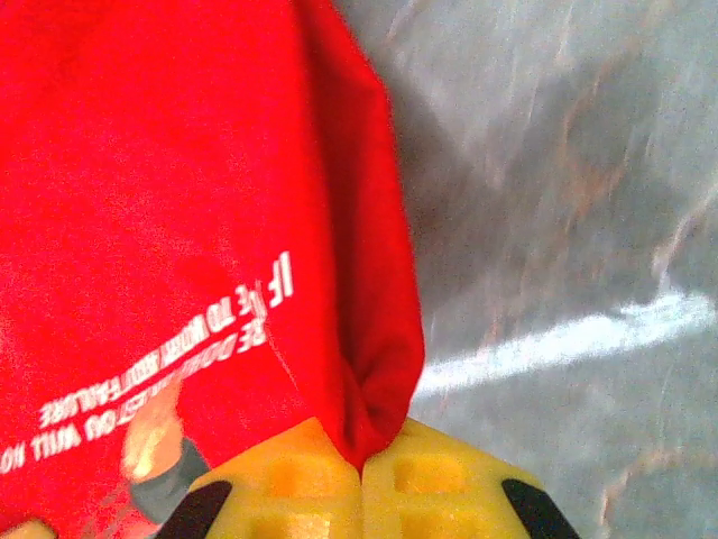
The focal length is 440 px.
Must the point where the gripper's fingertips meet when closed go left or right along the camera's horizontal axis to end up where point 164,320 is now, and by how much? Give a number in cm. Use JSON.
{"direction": "left", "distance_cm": 8.0}

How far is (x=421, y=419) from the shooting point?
0.168 m

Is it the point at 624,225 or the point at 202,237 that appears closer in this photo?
the point at 624,225

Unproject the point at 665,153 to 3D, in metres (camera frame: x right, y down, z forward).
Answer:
(0.076, -0.028, 0.110)

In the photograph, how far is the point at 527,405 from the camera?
0.147 m

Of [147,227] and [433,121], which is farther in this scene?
[147,227]

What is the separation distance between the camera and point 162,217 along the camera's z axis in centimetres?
16.6

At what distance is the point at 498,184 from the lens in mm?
130

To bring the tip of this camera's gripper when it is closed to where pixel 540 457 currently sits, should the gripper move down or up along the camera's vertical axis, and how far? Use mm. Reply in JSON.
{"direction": "down", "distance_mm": 31}

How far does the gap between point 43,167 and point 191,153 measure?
0.078 metres

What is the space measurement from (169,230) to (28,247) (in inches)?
3.22

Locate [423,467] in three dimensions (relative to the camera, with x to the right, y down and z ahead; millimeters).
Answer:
(10, 33, 71)

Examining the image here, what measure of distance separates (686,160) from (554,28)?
0.047 m

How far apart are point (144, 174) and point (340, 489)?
0.146 metres

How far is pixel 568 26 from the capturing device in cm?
11.1

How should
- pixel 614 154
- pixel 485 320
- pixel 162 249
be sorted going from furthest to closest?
1. pixel 162 249
2. pixel 485 320
3. pixel 614 154

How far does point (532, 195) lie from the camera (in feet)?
0.415

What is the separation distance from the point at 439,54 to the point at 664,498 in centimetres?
15.3

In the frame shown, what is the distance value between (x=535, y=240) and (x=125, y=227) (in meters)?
0.154

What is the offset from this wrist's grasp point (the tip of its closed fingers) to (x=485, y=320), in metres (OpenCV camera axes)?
(0.040, -0.017, 0.051)

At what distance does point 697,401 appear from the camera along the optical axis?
124 mm

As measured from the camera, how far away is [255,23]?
0.130m

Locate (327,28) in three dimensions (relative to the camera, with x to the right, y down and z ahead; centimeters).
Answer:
(-1.0, -6.7, 12.4)

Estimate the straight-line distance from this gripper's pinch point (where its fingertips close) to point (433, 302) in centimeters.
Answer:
6.6

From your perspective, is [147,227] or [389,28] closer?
[389,28]

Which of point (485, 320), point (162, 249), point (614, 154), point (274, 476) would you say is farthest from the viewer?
point (162, 249)

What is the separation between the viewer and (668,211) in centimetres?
11.3
